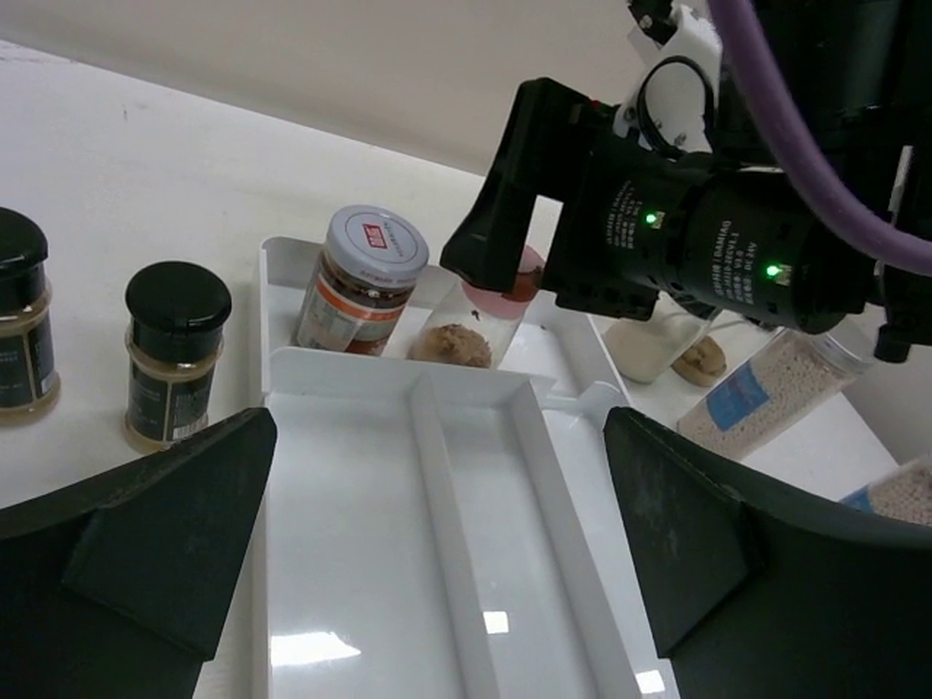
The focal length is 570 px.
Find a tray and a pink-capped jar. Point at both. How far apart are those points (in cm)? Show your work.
Tray: pixel (441, 557), depth ≈ 31.8 cm
Pink-capped jar: pixel (471, 328), depth ≈ 37.3 cm
Difference in the image plane ≈ 13.2 cm
Depth difference = 37.3 - 31.8 = 5.5 cm
Straight-line distance = √(difference in the image plane² + depth difference²) = √(13.2² + 5.5²) = 14.3 cm
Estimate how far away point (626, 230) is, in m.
0.252
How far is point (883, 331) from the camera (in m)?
0.186
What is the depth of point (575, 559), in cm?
34.0
